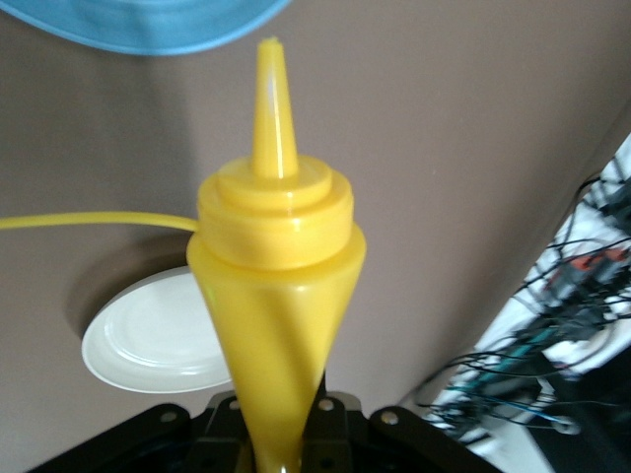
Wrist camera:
The z-distance from the camera to the spot at pixel (607, 197) is 51.4cm.
The distance from the camera to the bottle @ (276, 255) comes out to 9.0cm.
The spot at pixel (475, 82) is at a depth of 30.2cm.
Seen from the camera, the blue plate @ (149, 26) lies at a depth of 18.6cm.
In this photo, of the spot at pixel (185, 132) and the spot at pixel (572, 275), the one closer to the camera is the spot at pixel (185, 132).
The depth at the spot at pixel (189, 190) is 28.1cm.
